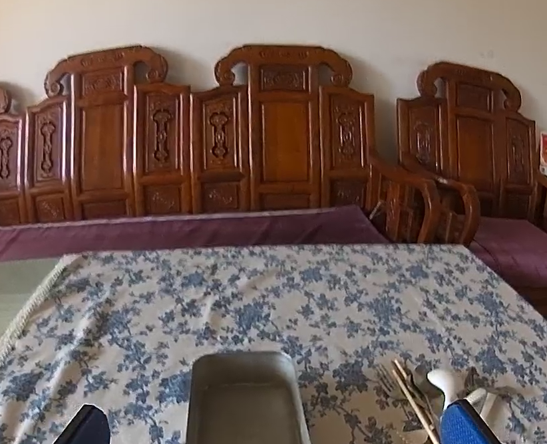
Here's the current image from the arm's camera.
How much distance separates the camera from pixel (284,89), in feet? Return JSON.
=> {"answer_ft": 5.0}
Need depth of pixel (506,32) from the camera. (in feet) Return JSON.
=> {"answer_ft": 5.0}
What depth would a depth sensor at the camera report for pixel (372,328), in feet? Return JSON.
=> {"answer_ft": 2.1}
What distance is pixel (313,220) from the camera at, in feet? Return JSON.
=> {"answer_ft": 4.7}
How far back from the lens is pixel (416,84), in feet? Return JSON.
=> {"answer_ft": 5.2}
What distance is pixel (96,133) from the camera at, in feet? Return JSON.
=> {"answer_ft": 4.9}
